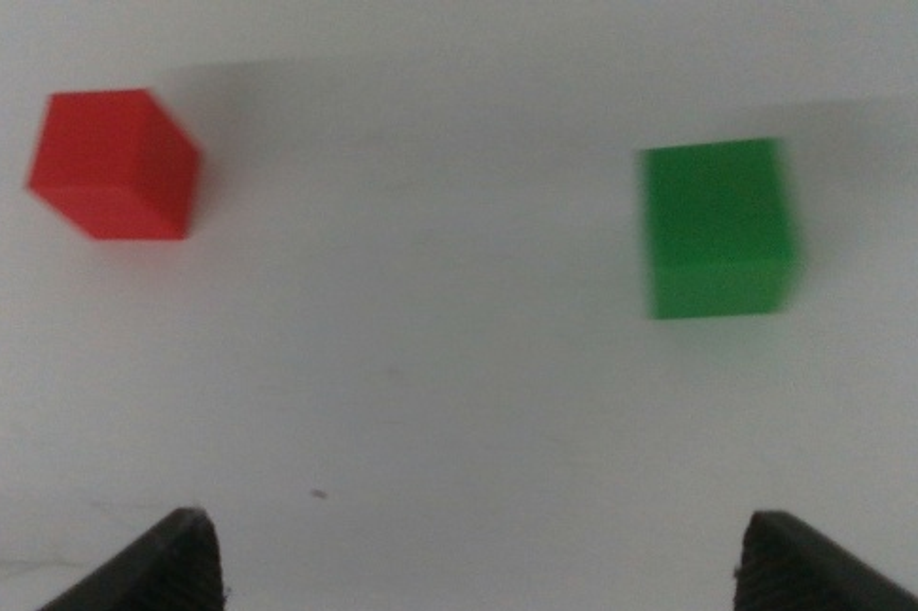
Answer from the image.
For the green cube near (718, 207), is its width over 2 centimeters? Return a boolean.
True

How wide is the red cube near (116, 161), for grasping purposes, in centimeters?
Best guess: 7.3 centimeters.

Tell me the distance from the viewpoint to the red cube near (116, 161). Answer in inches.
About 14.5 inches from the camera.

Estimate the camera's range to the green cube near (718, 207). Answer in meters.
Depth: 0.306 meters.

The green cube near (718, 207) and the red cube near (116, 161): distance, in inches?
9.7 inches

